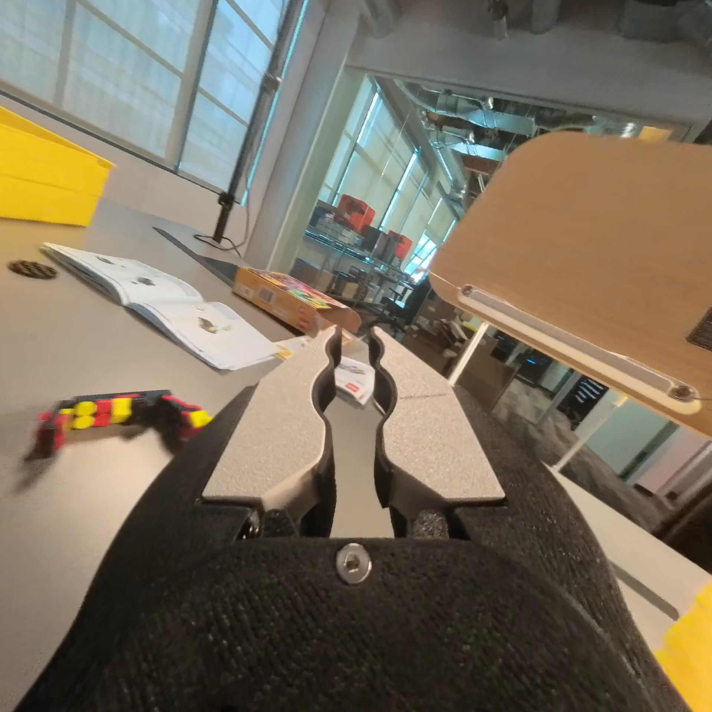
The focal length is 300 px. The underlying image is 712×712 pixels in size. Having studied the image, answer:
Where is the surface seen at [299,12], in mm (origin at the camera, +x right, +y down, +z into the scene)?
(-477, -2878, 2505)

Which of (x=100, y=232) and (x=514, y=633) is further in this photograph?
(x=100, y=232)

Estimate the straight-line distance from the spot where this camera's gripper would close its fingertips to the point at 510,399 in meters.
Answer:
4.604

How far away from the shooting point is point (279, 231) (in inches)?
131.35

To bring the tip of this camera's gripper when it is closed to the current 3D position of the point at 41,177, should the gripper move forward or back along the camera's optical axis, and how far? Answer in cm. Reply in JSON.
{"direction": "forward", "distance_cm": 21.1}

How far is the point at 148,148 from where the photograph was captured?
96.35 inches

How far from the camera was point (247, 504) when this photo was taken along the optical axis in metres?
0.064

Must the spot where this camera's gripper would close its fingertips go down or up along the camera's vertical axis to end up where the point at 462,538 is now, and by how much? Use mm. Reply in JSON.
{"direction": "down", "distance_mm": 50}

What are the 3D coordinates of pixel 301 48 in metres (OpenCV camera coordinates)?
(-0.526, -2.964, 2.875)

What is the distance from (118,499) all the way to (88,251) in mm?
388

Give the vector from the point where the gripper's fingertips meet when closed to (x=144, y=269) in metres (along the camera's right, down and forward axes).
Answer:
(-0.274, -0.098, 0.234)

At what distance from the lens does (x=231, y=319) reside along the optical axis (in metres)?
0.368

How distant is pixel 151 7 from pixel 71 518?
341.3 cm

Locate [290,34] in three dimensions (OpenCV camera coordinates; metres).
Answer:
(-0.609, -2.978, 2.765)

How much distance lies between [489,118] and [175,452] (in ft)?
13.770

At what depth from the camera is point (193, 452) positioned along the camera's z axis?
7.4 centimetres

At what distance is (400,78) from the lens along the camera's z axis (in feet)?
9.072

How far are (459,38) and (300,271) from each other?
2.624 m

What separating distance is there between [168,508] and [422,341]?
9.601 feet

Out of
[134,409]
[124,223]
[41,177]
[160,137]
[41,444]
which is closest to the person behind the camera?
[41,444]

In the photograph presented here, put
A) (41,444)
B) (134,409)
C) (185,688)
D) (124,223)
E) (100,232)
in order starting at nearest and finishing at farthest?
(185,688)
(41,444)
(134,409)
(100,232)
(124,223)

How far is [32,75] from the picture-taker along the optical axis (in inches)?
72.35

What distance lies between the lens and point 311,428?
3.17 inches

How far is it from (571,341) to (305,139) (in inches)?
144.20

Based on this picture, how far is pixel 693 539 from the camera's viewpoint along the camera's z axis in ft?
6.173

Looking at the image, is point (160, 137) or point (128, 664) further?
point (160, 137)

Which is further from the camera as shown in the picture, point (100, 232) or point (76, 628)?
point (100, 232)
